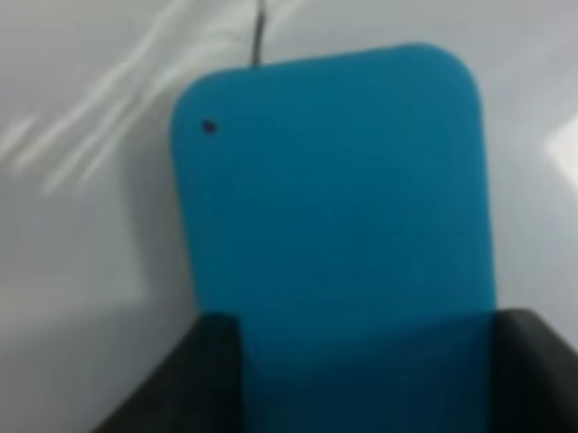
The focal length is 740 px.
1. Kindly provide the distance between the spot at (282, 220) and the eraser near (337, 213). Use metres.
0.009 metres
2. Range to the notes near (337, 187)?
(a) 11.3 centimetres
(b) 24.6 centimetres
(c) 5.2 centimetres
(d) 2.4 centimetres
(a) 11.3 centimetres
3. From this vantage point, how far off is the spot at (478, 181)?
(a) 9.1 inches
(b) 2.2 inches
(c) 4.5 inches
(c) 4.5 inches
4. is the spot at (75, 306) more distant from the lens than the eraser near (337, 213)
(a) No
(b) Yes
(b) Yes
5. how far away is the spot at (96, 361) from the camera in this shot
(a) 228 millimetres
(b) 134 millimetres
(b) 134 millimetres
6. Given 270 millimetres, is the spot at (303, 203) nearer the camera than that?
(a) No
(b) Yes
(b) Yes
